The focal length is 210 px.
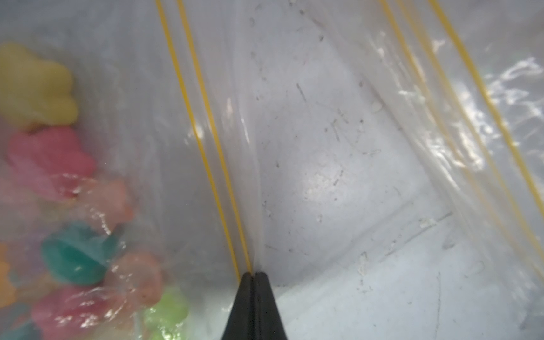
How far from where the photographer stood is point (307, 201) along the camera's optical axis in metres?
0.091

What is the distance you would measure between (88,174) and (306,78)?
0.083m

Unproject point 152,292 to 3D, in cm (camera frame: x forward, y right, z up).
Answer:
(8.9, -5.1, -4.9)

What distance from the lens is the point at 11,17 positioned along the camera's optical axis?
58 mm

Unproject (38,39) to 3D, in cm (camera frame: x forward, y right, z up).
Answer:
(6.0, -7.3, 3.8)

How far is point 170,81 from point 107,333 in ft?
0.325

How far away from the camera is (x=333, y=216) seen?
3.72 inches

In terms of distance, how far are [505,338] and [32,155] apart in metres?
0.239

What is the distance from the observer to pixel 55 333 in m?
0.076

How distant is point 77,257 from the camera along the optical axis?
0.074 meters

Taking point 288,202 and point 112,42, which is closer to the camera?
point 112,42

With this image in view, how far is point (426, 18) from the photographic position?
0.073m

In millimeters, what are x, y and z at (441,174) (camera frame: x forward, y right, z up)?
(94, 70, -2)

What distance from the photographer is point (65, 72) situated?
0.207ft

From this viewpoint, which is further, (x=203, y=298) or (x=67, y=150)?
(x=203, y=298)

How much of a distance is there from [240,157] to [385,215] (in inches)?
2.66

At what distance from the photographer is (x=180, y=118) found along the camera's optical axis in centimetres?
7.3

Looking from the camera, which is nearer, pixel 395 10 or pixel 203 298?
pixel 395 10

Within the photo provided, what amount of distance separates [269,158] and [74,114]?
0.223ft

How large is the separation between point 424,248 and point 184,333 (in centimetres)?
12.0

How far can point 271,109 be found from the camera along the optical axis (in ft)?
0.252
